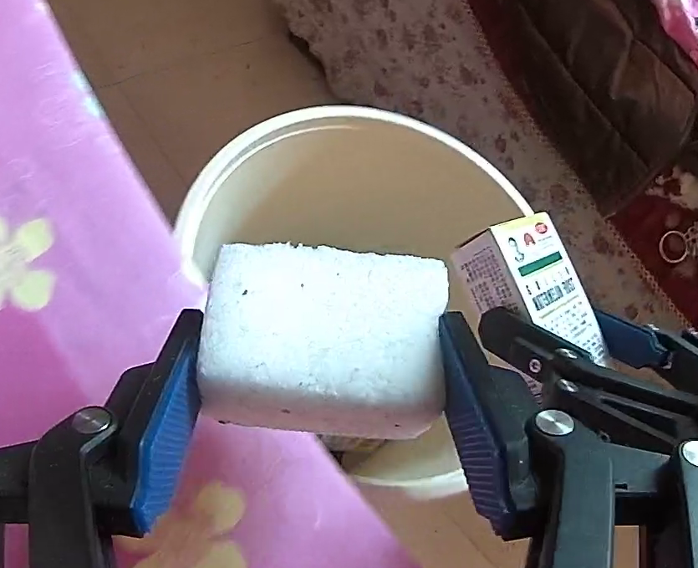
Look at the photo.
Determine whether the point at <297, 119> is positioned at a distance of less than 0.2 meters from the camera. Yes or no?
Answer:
No
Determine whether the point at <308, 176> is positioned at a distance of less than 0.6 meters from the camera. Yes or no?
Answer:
Yes
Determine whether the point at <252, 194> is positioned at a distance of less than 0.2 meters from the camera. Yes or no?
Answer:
No
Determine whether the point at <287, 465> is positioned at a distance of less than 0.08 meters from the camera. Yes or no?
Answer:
No
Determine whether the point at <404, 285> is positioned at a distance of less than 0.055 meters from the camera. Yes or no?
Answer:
No
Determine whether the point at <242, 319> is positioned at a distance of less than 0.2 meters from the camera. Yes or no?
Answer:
Yes
